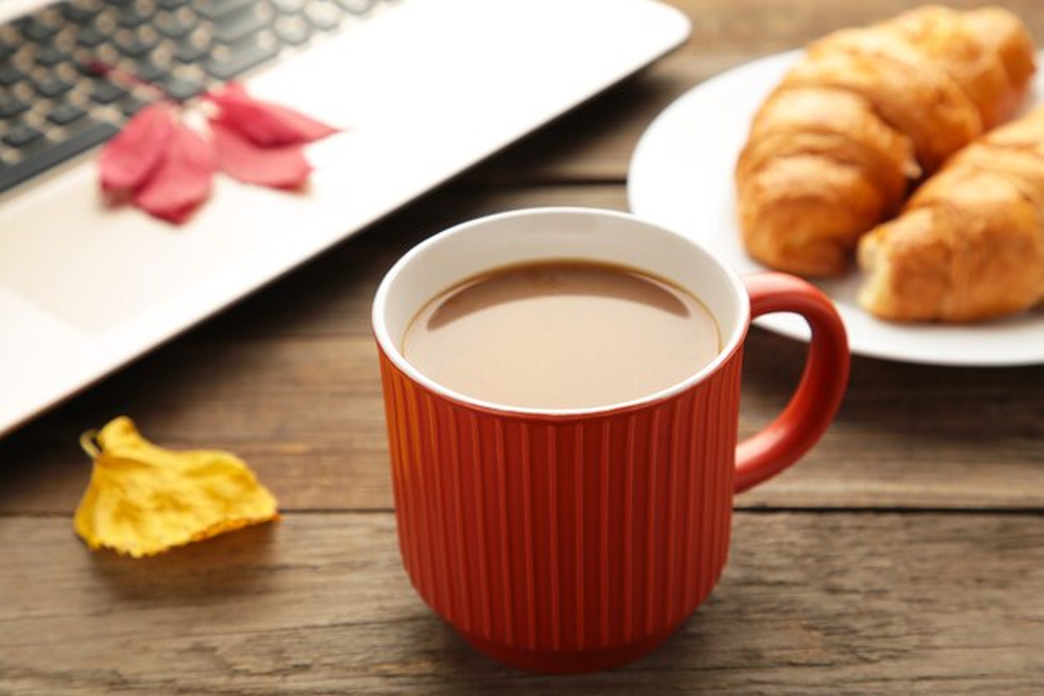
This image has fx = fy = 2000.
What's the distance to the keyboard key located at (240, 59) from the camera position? 704 millimeters
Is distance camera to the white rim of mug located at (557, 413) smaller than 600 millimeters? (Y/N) Y
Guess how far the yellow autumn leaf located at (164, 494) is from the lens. 528 millimeters
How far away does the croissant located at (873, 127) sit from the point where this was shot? 628 millimeters
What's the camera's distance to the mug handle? 485 millimeters
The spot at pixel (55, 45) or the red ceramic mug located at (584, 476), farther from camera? The spot at pixel (55, 45)
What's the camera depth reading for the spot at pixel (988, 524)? 522 millimeters
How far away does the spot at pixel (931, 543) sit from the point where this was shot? 517 millimeters
